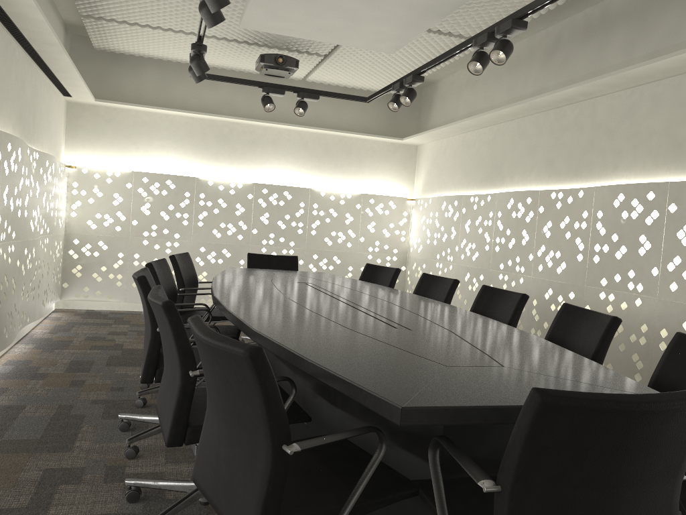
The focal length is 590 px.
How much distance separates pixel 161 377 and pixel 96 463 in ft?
1.34

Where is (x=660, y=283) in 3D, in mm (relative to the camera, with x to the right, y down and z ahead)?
(1770, 148, 3314)

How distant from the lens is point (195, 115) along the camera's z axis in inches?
234

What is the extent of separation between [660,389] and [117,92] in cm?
553

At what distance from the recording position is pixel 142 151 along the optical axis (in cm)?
599

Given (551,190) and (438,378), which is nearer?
(438,378)

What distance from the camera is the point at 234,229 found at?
6302mm

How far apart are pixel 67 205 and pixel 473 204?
3844 mm

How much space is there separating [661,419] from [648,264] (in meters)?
2.60

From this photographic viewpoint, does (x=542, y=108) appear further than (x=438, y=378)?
Yes

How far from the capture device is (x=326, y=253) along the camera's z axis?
21.1 ft

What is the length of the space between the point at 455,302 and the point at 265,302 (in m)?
3.27

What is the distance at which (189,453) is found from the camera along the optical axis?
254 cm

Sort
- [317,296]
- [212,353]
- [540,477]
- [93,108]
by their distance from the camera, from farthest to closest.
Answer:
[93,108]
[317,296]
[212,353]
[540,477]

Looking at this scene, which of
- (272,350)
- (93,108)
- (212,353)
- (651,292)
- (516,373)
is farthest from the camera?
(93,108)

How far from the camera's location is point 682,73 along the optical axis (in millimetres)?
3325

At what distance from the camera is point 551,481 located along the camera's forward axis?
3.62 ft

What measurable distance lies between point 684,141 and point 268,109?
9.50ft

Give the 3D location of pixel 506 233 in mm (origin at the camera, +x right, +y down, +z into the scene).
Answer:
(1331, -193, 4828)

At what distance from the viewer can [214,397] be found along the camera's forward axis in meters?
1.45

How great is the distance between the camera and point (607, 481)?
1.12 metres

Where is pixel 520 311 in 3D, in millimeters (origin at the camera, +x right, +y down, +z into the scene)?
(883, 269, 2960)

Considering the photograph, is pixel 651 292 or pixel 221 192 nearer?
pixel 651 292
